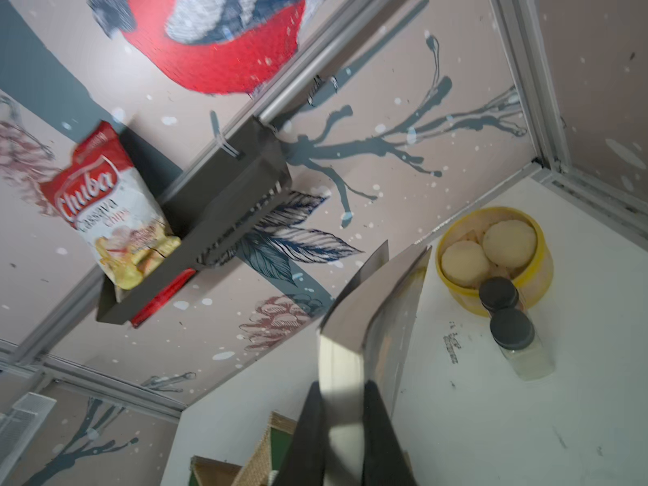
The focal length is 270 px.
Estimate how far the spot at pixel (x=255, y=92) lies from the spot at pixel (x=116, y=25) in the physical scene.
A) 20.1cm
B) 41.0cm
A
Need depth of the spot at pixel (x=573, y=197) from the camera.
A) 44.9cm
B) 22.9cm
A
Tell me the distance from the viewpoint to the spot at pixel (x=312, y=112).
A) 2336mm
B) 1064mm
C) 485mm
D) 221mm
C
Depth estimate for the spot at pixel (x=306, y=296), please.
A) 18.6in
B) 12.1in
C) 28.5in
C
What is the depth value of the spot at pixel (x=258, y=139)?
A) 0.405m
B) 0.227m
A
